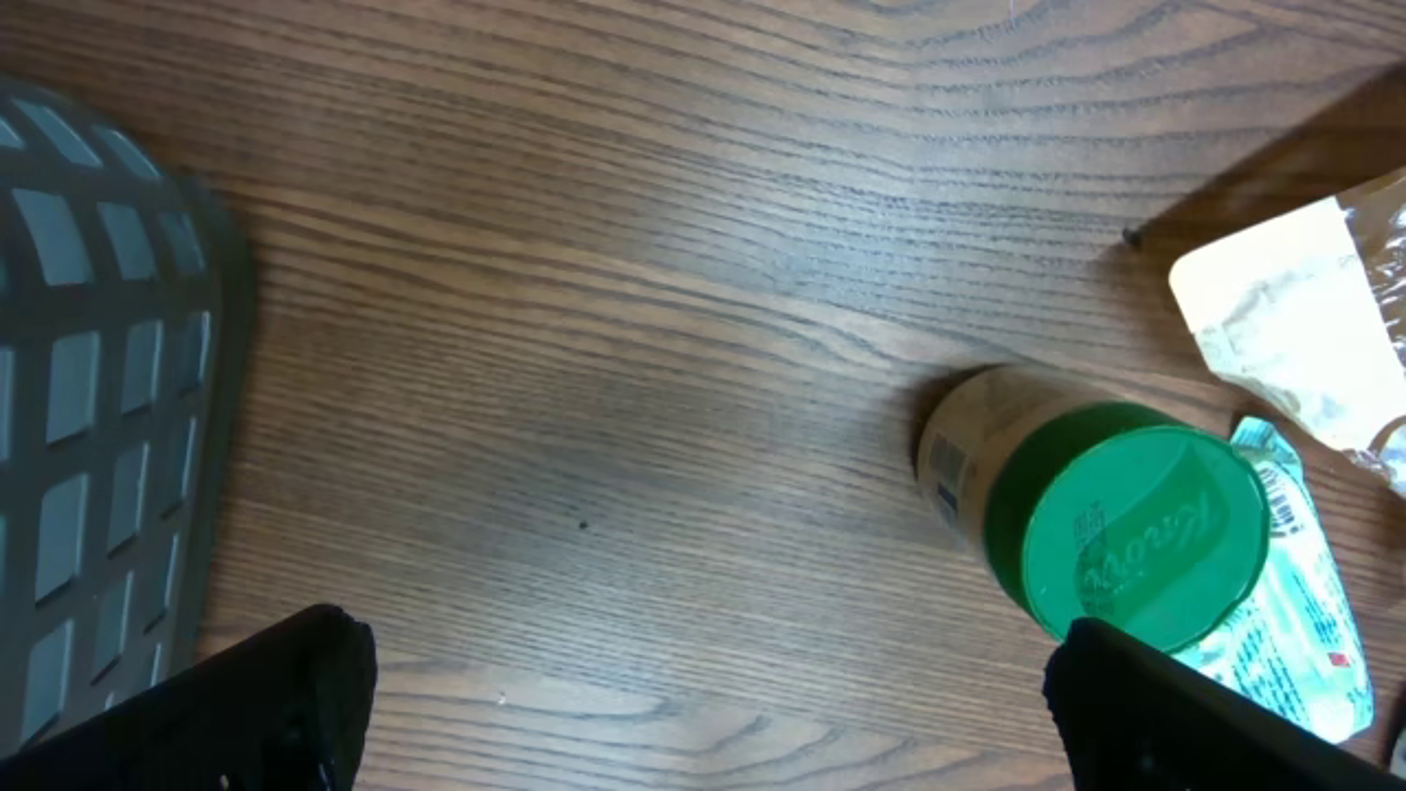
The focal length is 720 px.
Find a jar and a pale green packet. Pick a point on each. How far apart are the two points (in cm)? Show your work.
Jar: at (1106, 504), depth ≈ 17.9 cm
Pale green packet: at (1281, 651), depth ≈ 25.1 cm
Difference across the image ≈ 12.2 cm
Depth difference = 25.1 - 17.9 = 7.2 cm
Total distance = sqrt(difference across the image^2 + depth difference^2) = sqrt(12.2^2 + 7.2^2) = 14.2 cm
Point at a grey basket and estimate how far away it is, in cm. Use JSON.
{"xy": [124, 262], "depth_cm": 15.8}
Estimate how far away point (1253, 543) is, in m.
0.181
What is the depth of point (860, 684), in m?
0.280
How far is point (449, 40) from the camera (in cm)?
22.5
